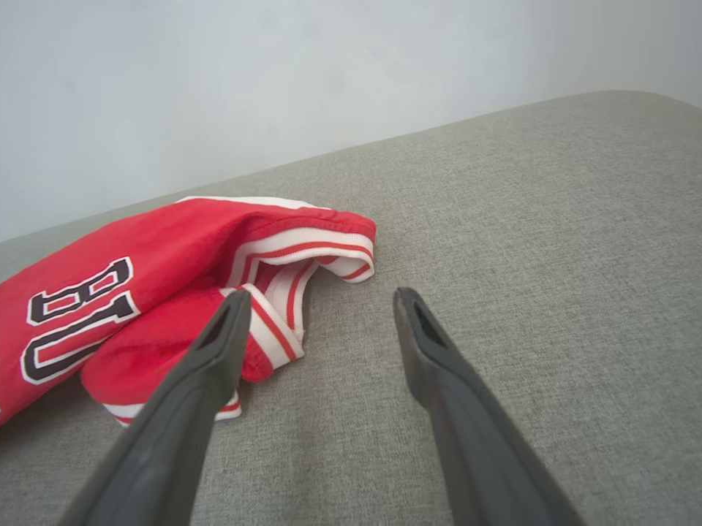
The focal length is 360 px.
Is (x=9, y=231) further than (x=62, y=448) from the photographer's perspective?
Yes

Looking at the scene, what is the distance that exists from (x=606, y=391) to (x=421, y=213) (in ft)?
0.472

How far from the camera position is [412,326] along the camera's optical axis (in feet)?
0.304

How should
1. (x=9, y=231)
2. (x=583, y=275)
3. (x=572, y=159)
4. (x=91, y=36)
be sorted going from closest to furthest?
(x=583, y=275) → (x=572, y=159) → (x=91, y=36) → (x=9, y=231)

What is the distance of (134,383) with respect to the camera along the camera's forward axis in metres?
0.147

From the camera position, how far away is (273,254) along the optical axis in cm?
17.4

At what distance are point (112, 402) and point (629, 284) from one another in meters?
0.243

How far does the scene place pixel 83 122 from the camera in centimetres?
49.1

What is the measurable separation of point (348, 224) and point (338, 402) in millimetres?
86

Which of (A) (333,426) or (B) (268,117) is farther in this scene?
(B) (268,117)

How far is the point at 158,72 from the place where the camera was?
46.5cm

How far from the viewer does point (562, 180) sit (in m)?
0.249

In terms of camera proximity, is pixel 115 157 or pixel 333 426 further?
pixel 115 157

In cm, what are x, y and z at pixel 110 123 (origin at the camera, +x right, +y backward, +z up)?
(-34.9, -49.7, 20.3)

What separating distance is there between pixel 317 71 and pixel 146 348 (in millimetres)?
447

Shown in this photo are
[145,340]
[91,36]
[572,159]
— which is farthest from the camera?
[91,36]

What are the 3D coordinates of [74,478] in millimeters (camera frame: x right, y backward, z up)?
(-128, -154, -100)

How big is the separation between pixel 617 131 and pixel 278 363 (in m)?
0.324

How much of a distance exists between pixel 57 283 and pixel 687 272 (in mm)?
312

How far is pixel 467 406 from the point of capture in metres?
0.071

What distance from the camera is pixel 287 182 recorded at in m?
0.339

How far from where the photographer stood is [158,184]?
1.819 ft

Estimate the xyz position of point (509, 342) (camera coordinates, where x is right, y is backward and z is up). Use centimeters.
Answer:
(7.1, -16.4, -3.6)
